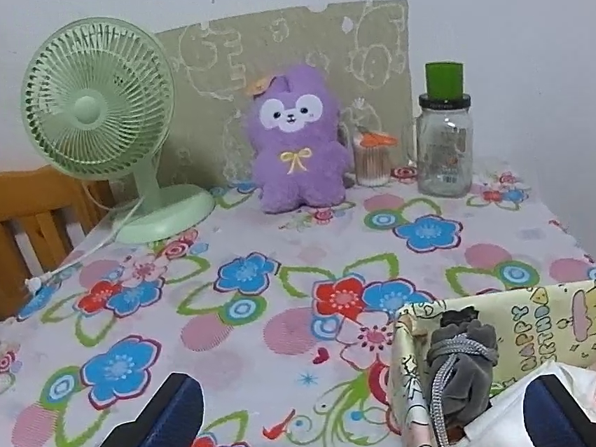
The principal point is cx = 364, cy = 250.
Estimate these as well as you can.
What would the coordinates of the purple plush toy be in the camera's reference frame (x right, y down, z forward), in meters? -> (-0.084, -0.136, 0.575)
